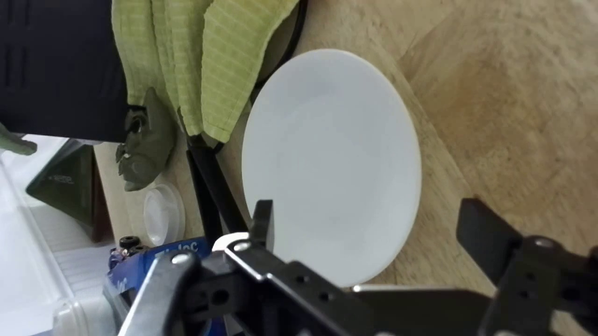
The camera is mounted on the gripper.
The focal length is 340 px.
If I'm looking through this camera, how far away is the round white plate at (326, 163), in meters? 0.262 meters
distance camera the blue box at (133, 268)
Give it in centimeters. 36.6 centimeters
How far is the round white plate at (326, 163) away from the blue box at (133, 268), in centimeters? 24.9 centimeters
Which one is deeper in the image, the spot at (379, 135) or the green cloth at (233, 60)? the green cloth at (233, 60)
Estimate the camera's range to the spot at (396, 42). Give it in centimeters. 22.8 centimeters
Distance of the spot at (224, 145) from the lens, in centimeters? 36.6 centimeters
